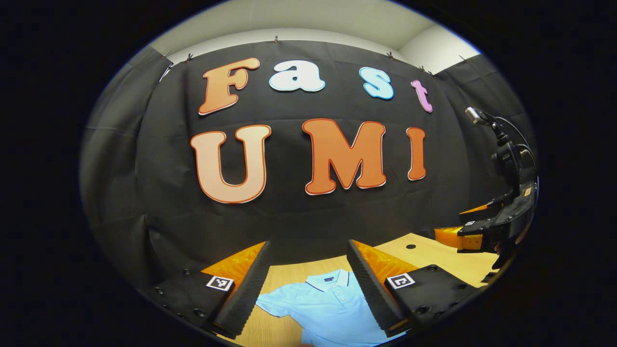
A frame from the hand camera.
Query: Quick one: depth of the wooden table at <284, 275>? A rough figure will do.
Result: The wooden table at <284, 275> lies at roughly 0.52m from the camera.
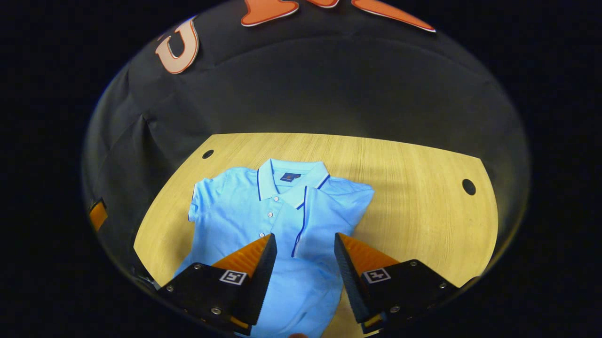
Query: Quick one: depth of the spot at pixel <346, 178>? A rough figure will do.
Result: The spot at pixel <346, 178> lies at roughly 0.30m from the camera.
